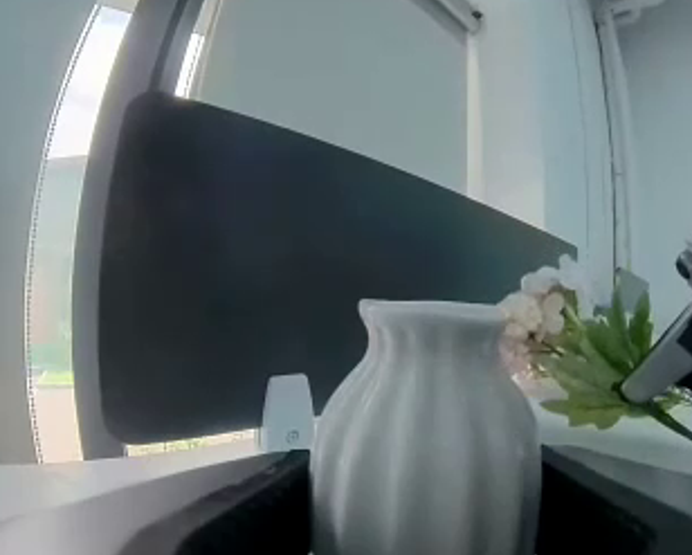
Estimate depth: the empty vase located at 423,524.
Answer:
about 5.3 centimeters
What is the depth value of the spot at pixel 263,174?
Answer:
about 25.2 centimeters
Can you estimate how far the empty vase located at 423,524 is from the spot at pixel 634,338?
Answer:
about 27.7 centimeters
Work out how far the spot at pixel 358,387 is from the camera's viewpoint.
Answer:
about 7.0 centimeters
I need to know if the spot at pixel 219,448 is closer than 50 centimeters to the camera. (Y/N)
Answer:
Y
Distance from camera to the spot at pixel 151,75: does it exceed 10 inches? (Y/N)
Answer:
Y
